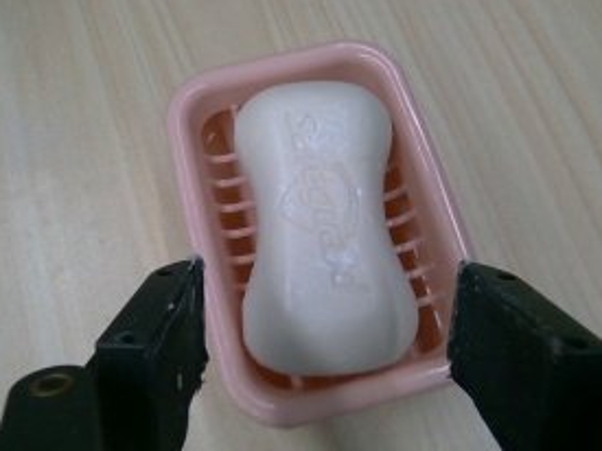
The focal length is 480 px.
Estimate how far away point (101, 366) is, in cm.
6.8
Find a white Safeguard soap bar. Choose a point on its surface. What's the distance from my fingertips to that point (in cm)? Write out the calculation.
Where the fingertips would meet: at (319, 285), depth ≈ 11.2 cm
White Safeguard soap bar: at (329, 298), depth ≈ 13.0 cm
Forward = object depth - fingertip depth = 13.0 - 11.2 = 1.8 cm
Right of the fingertips ≈ 0.4 cm
Down from the fingertips ≈ 0.5 cm
Distance = √(forward² + right² + down²) = √(1.8² + 0.4² + 0.5²) = 1.9 cm
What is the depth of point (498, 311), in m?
0.082
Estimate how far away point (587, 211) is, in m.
0.187
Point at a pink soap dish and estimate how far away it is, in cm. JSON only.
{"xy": [287, 401], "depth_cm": 13.9}
